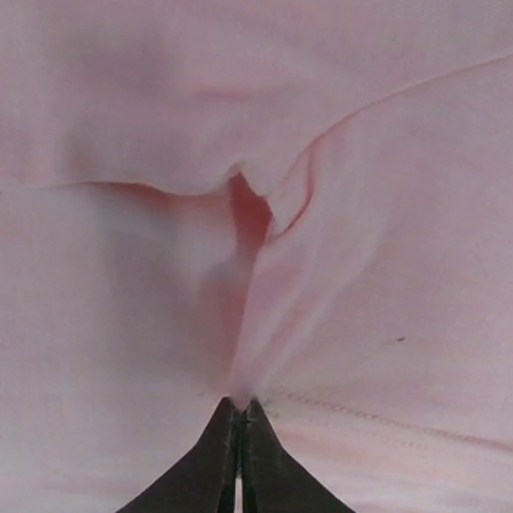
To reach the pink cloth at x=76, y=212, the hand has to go left.
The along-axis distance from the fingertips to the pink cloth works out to 24 millimetres.
